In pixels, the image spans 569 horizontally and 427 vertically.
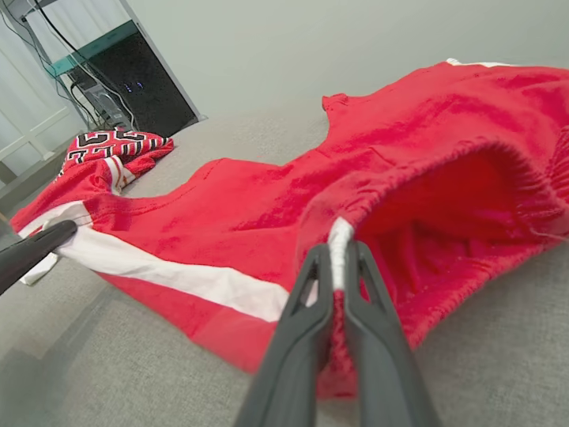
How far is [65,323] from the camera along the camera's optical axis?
32.0 centimetres

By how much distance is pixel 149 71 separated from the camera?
157.3 centimetres

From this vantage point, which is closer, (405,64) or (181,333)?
(181,333)

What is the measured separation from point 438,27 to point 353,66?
17.9cm

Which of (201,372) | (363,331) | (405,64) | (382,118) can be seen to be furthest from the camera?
(405,64)

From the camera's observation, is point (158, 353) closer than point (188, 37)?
Yes

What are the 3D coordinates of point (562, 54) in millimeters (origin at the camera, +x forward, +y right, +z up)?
(486, 383, 219)

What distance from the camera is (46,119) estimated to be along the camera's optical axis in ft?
7.55

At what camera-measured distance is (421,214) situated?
0.15 metres

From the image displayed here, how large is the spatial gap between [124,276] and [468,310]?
20.3 cm

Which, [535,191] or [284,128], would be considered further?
[284,128]

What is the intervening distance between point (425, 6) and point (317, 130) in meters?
0.35

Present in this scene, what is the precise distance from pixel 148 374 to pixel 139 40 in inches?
62.54

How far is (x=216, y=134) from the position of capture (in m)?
0.50

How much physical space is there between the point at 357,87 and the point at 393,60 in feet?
0.32

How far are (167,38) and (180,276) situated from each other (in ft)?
2.87

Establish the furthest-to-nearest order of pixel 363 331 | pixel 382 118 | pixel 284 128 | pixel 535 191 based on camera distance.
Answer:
pixel 284 128, pixel 382 118, pixel 535 191, pixel 363 331

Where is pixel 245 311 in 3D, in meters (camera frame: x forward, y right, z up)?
(0.198, -0.018, -0.048)

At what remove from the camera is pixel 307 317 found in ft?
0.25

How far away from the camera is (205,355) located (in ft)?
0.72

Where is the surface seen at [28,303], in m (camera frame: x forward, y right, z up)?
(0.384, -0.229, -0.080)

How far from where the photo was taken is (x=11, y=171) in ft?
7.33

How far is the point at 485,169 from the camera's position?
0.13m
